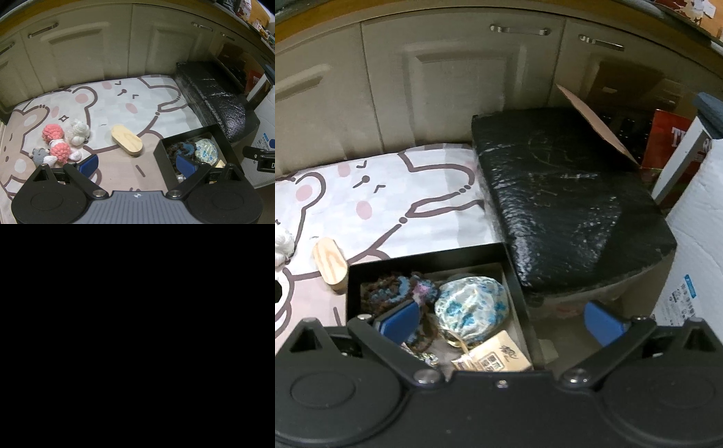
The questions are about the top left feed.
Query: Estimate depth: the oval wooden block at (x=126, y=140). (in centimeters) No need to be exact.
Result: 31 cm
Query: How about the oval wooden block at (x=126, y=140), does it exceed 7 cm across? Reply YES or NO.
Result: NO
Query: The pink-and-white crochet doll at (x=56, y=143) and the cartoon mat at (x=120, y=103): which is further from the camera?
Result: the cartoon mat
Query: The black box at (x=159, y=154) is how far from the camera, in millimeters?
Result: 284 mm
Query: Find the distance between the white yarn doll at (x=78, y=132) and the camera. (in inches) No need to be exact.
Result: 12 in
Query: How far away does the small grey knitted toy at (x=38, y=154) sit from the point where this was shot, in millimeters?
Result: 244 mm
